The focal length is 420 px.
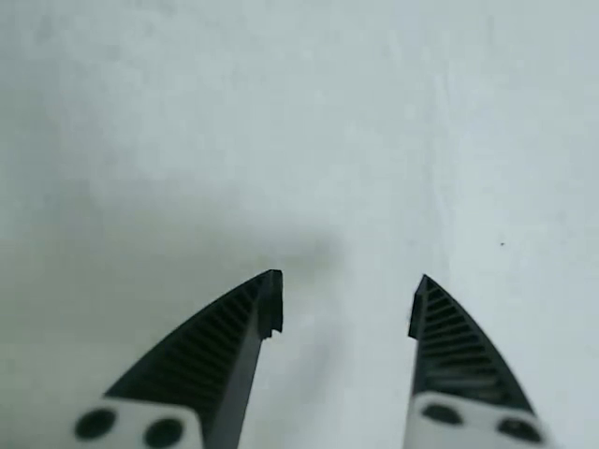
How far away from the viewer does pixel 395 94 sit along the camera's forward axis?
0.176 m

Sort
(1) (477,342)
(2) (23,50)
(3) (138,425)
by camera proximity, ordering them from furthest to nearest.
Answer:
(2) (23,50) → (1) (477,342) → (3) (138,425)

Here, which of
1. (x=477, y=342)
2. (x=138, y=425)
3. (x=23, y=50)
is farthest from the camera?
(x=23, y=50)

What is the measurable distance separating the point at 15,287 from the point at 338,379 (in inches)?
4.98

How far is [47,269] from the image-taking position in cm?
15.9

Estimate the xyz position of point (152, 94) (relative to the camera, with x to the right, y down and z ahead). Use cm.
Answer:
(-6.2, -5.1, 16.7)

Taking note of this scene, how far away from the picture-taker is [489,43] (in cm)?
18.1

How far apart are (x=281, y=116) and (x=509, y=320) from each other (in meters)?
0.124

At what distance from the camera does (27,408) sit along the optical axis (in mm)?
155

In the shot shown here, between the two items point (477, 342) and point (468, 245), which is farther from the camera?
point (468, 245)

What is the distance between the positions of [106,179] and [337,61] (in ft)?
0.340

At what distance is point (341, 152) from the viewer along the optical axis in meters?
0.172

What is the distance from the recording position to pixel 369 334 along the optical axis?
167 millimetres

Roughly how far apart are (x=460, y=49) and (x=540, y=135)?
5.0 centimetres

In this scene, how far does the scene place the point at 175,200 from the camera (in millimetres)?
166

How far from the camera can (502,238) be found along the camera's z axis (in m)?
0.175

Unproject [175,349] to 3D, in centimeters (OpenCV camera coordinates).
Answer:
(-3.0, 2.8, 9.6)

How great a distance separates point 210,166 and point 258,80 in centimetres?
4.0

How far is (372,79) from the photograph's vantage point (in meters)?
0.176

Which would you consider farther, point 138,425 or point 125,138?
point 125,138

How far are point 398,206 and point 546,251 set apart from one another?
2.55 inches

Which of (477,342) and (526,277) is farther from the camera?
(526,277)

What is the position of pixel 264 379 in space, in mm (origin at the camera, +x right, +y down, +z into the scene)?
(-17, 59, 162)
